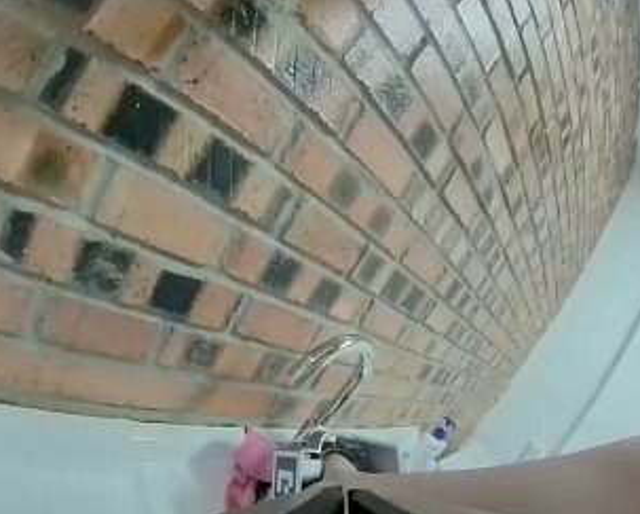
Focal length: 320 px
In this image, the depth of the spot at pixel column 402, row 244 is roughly 46 cm.
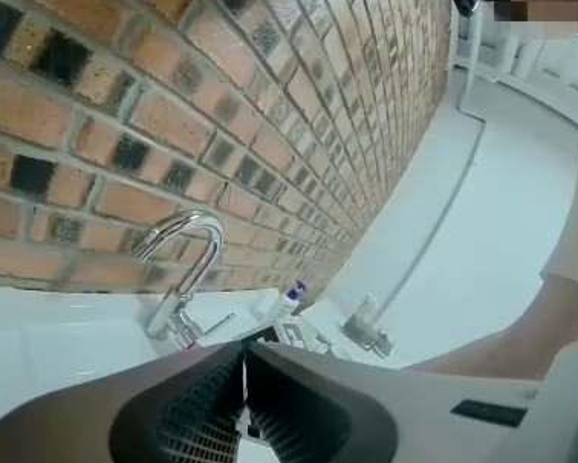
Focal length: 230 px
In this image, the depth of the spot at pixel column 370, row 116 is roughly 67 cm.
